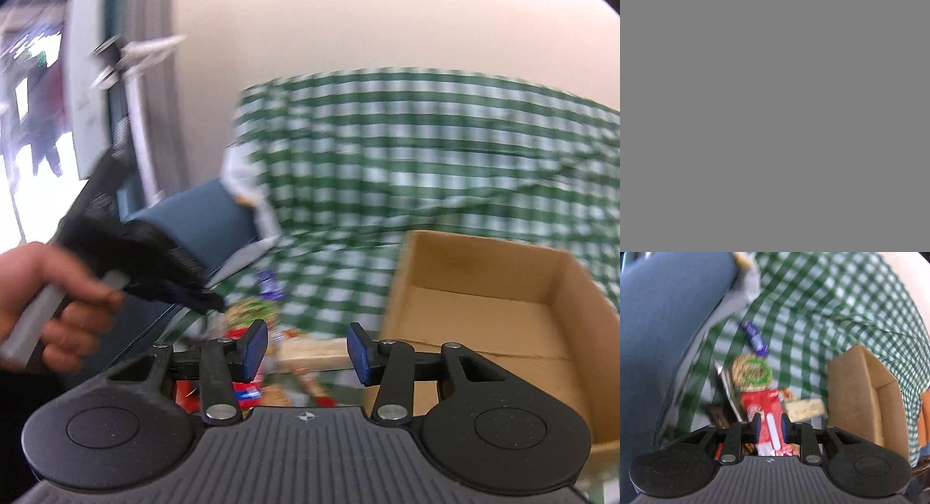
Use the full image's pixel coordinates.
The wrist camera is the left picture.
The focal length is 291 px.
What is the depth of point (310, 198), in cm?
67.6
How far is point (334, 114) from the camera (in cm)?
62.8
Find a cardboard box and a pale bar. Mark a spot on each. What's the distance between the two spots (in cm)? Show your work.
Cardboard box: pixel (499, 310), depth: about 38.1 cm
Pale bar: pixel (311, 355), depth: about 35.4 cm
Offset in the image plane: about 30.2 cm
Depth offset = 38.1 - 35.4 = 2.7 cm
Straight-line distance = sqrt(offset in the image plane^2 + depth offset^2) = sqrt(30.2^2 + 2.7^2) = 30.3 cm
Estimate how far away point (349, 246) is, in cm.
64.9
